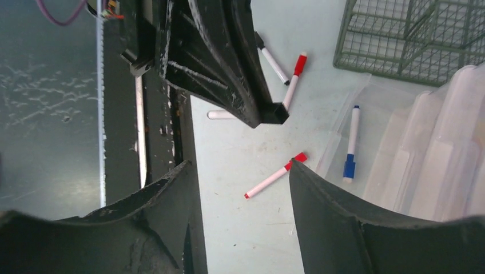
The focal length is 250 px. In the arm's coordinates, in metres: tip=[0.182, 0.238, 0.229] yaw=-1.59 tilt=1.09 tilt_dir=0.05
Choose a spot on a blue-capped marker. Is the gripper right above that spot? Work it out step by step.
Blue-capped marker: at (349, 168)
Going straight down, the gripper lands at: (261, 177)
Offset right in the image ≈ 0.120 m
Offset up in the image ≈ 0.010 m
Image right, in the arm's axes = (cos(yaw), sin(yaw)) = (cos(-1.59), sin(-1.59)) = (-0.019, -1.000)
Image up, in the arm's axes = (-sin(yaw), cos(yaw)) = (1.000, -0.019)
Move = offset right · image right + offset up · image up = 0.120 · (-0.019, -1.000) + 0.010 · (1.000, -0.019) = (0.008, -0.120) m
Target = tip + move = (0.182, 0.238) + (0.008, -0.120) = (0.190, 0.118) m
Length of the move = √(0.008² + (-0.120)²) = 0.120 m
Lined up (within 0.02 m)? 0.120 ≥ 0.02, so no
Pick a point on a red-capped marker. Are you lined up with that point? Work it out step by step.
Red-capped marker: at (277, 174)
Going straight down, the gripper lands at: (261, 177)
Offset right in the image ≈ 0.023 m
Offset up in the image ≈ 0.004 m
Image right, in the arm's axes = (cos(yaw), sin(yaw)) = (cos(-1.59), sin(-1.59)) = (-0.019, -1.000)
Image up, in the arm's axes = (-sin(yaw), cos(yaw)) = (1.000, -0.019)
Move = offset right · image right + offset up · image up = 0.023 · (-0.019, -1.000) + 0.004 · (1.000, -0.019) = (0.004, -0.023) m
Target = tip + move = (0.182, 0.238) + (0.004, -0.023) = (0.186, 0.215) m
Length of the move = √(0.004² + (-0.023)²) = 0.023 m
Lined up (within 0.02 m)? 0.023 ≥ 0.02, so no
